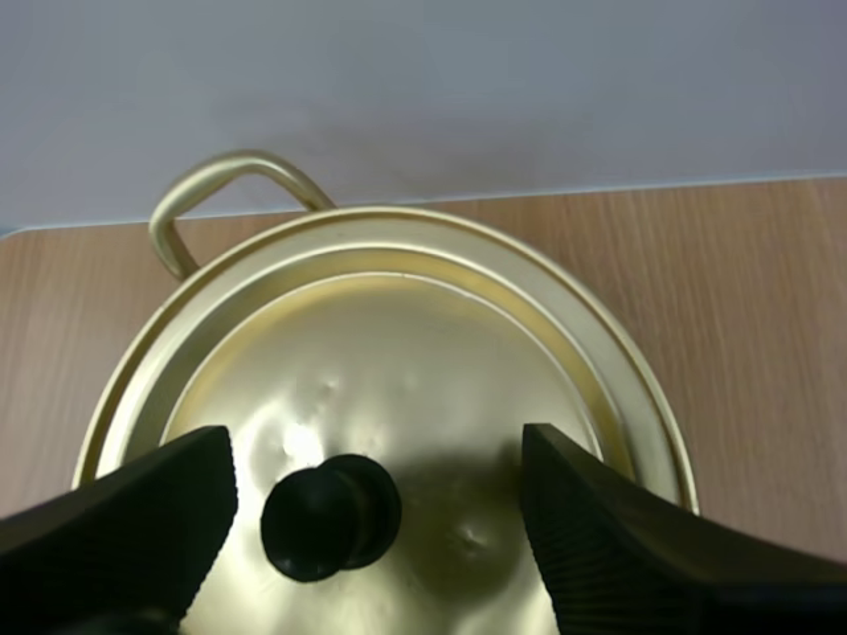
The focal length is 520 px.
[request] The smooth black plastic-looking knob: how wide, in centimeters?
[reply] Approx. 3.4 centimetres.
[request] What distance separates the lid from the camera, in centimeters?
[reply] Approx. 14.4 centimetres.
